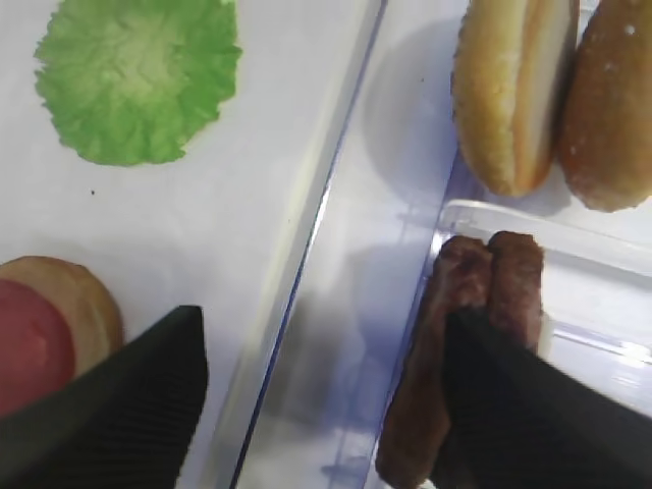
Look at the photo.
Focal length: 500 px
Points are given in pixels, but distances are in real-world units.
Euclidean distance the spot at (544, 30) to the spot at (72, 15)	24.8 centimeters
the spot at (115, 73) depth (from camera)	26.8 centimeters
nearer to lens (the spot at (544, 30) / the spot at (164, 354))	the spot at (164, 354)
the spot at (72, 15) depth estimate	27.8 centimeters
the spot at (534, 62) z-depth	15.7 centimeters
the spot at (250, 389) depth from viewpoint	23.7 centimeters
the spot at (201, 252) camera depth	24.9 centimeters
